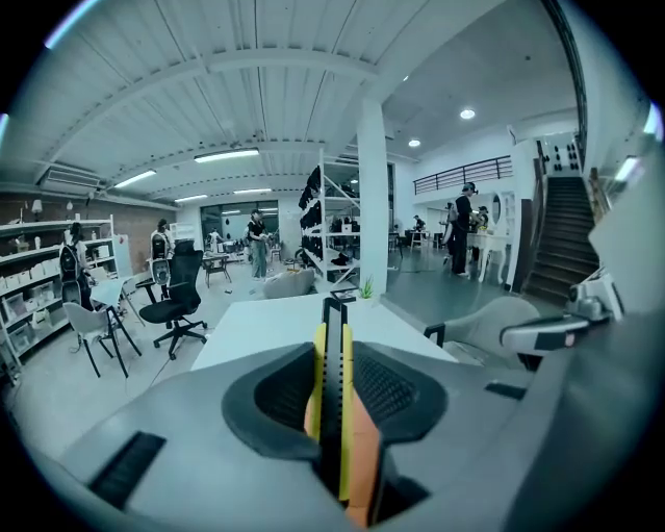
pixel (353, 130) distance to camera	205.4 cm
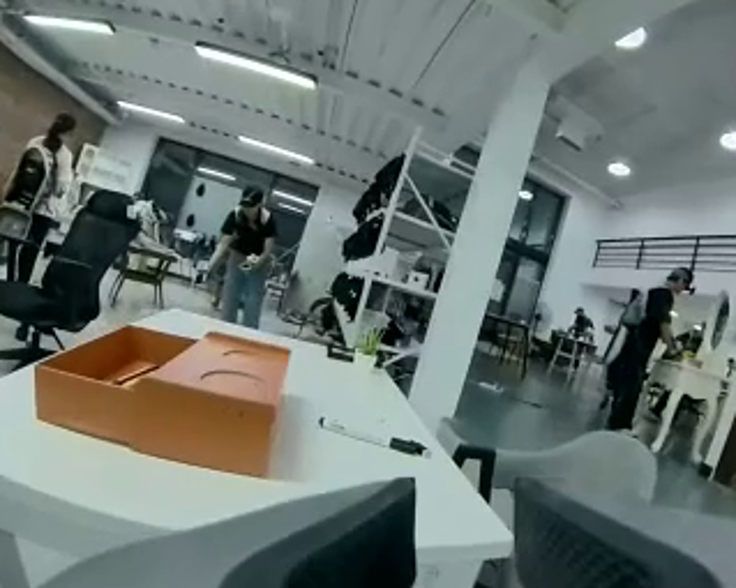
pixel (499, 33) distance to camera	208.4 cm
